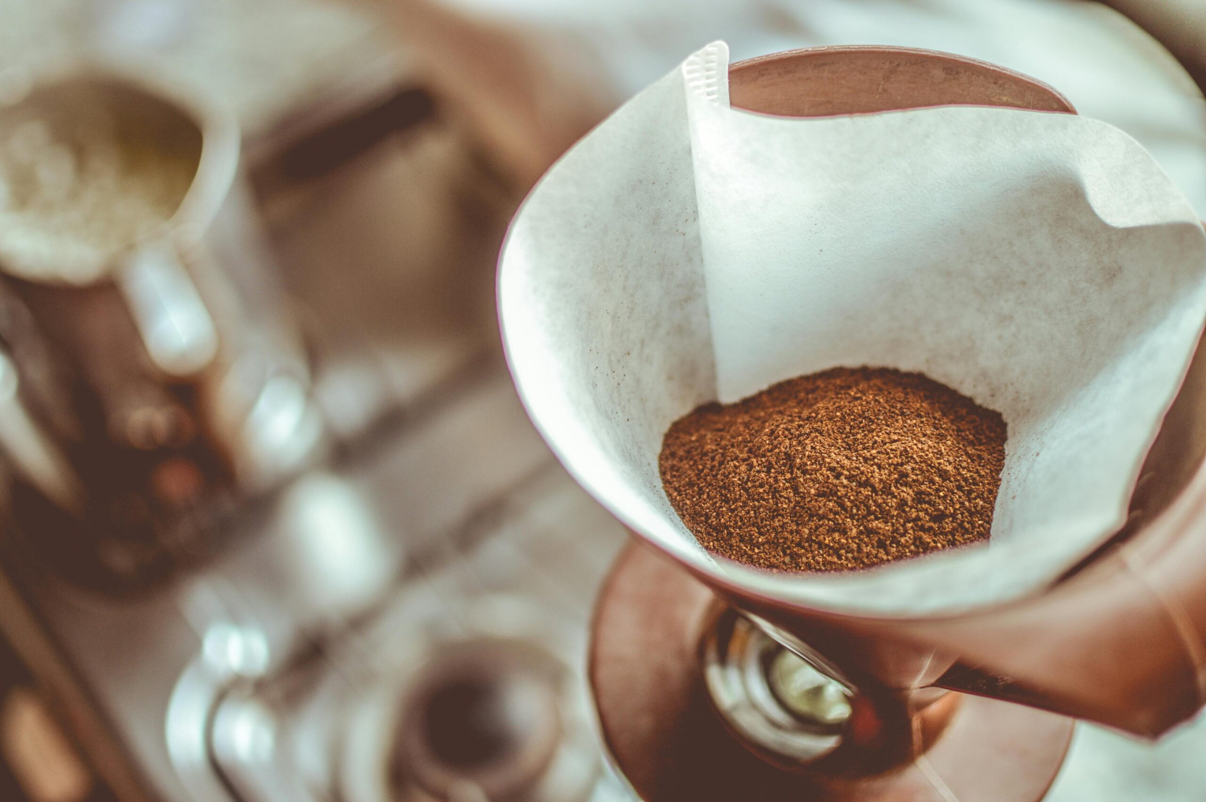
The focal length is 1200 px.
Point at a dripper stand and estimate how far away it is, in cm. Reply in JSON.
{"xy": [785, 712], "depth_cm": 25.3}
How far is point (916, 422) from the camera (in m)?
0.216
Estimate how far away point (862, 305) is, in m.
0.228
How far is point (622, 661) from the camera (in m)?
0.260
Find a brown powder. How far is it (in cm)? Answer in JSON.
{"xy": [836, 472], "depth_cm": 20.7}
